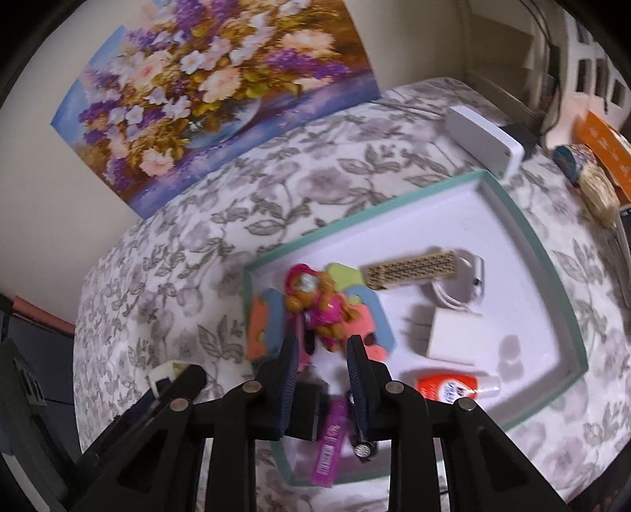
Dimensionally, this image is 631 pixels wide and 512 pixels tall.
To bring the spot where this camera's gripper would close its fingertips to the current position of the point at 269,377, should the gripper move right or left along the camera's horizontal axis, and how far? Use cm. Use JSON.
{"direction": "left", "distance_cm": 2.1}

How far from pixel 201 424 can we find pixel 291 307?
15.0 centimetres

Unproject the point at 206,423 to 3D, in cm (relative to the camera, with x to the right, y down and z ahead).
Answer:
(-3.8, 4.8, 6.3)

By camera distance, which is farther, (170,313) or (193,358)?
(170,313)

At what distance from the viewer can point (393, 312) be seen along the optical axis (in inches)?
8.28

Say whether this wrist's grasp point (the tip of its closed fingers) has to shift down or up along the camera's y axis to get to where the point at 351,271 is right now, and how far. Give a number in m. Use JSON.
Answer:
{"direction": "up", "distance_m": 0.042}

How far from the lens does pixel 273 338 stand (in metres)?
0.196

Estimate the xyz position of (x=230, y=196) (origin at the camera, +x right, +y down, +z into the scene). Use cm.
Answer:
(-14.5, -13.2, 35.9)

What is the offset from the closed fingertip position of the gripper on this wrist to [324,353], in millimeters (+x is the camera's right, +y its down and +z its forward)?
(3, 34, 89)

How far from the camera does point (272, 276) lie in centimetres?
27.1

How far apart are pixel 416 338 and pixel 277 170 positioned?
300mm

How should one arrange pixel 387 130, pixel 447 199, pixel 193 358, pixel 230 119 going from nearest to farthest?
pixel 447 199, pixel 193 358, pixel 387 130, pixel 230 119

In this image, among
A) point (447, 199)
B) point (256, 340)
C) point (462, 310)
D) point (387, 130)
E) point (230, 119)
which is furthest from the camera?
point (230, 119)

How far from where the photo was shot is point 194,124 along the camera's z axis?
326mm

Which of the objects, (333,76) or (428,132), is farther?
(333,76)

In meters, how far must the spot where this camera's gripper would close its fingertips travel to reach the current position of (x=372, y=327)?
0.076

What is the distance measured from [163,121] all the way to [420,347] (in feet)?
1.697

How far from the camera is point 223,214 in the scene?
0.339m

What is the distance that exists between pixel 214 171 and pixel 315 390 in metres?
0.432

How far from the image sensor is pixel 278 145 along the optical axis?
0.370 metres

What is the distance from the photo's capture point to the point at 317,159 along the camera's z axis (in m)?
0.321

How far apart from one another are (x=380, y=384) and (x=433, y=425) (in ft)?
0.082

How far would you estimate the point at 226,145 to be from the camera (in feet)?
1.246

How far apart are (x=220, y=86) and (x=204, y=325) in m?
0.378

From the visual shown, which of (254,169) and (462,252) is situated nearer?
(462,252)

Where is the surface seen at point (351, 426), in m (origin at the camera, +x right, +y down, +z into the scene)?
(0.027, 0.126, 0.175)

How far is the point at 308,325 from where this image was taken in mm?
202
